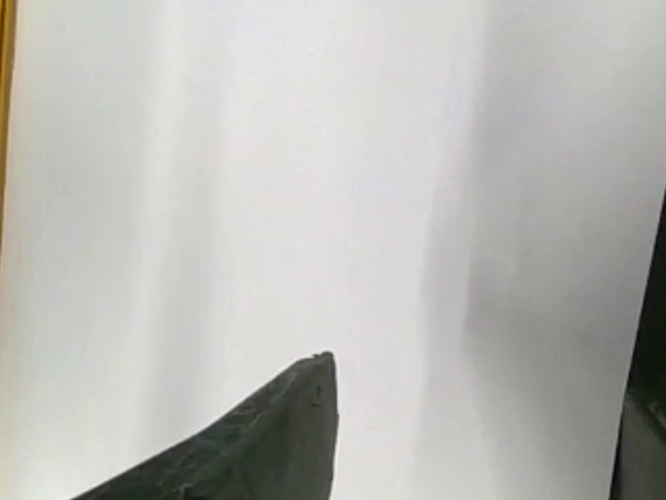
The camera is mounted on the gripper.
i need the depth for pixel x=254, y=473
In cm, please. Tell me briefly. 10.7 centimetres or so.
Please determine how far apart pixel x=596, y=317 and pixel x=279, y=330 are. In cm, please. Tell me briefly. Roughly 10.4 centimetres in a straight line.
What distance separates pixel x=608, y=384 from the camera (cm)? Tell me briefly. Its depth is about 17.9 centimetres.
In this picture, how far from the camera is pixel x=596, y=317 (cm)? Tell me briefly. It's roughly 18.0 centimetres from the lens.
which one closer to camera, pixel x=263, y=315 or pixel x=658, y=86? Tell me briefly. Pixel x=658, y=86, I think.
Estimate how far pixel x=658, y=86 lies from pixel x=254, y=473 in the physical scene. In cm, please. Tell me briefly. Just about 11.0 centimetres.
